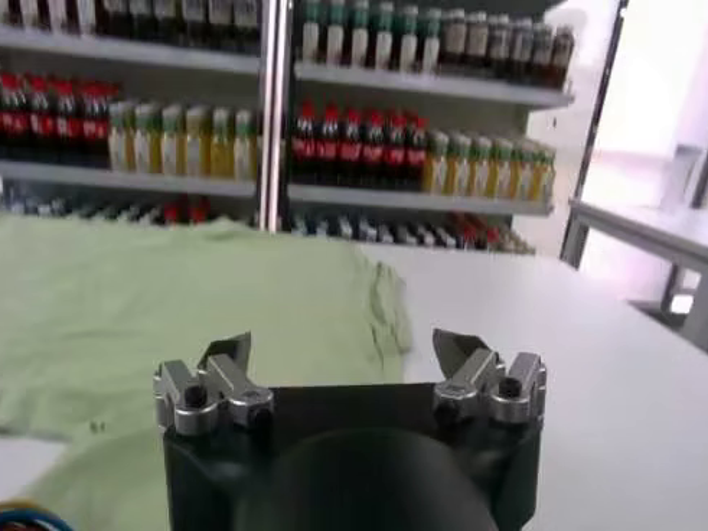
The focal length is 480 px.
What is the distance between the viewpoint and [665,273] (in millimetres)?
2447

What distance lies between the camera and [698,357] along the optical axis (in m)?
0.48

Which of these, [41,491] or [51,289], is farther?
[51,289]

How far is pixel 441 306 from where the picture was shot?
21.18 inches

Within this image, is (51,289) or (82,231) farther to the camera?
(82,231)

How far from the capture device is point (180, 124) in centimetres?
144.5

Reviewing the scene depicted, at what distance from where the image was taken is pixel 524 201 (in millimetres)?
1574

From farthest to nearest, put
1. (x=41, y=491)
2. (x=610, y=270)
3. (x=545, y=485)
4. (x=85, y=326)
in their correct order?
(x=610, y=270) > (x=85, y=326) > (x=545, y=485) > (x=41, y=491)

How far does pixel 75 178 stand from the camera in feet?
4.62

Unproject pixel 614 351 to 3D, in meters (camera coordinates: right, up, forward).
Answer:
(0.263, -0.086, 0.478)

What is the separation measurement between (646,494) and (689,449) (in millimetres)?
77

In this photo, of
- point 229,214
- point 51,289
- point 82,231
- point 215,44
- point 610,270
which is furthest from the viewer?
point 610,270

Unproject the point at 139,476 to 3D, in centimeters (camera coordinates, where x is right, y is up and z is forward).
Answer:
(-11.7, -11.5, 25.6)

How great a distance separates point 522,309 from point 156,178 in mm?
1212

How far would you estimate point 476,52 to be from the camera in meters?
1.47

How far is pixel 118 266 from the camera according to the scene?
54.0 cm

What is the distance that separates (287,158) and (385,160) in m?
0.31

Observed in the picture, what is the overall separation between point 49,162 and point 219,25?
0.64m

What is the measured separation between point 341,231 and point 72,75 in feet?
3.43

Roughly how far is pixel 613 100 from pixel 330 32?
55.09 inches

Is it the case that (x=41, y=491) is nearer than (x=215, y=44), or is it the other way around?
(x=41, y=491)

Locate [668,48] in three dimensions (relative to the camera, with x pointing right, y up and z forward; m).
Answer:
(1.361, 0.938, 2.062)

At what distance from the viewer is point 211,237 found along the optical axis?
26.15 inches
